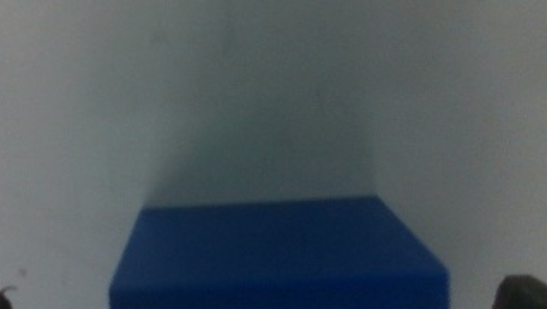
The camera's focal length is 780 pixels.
How big is the depth gap between the point at (0,43) and the point at (247,261)?
(1) 1.2 centimeters
(2) 0.6 centimeters
(3) 2.6 centimeters
3
How far is the point at (388,7) away from the point at (28,48)?
(1) 1.6 centimeters
(2) 0.8 centimeters
(3) 7.4 centimeters
(4) 3.5 centimeters
3
I'd like the distance from the camera to the point at (364,155).
(1) 16.7 centimeters
(2) 30.8 centimeters
1
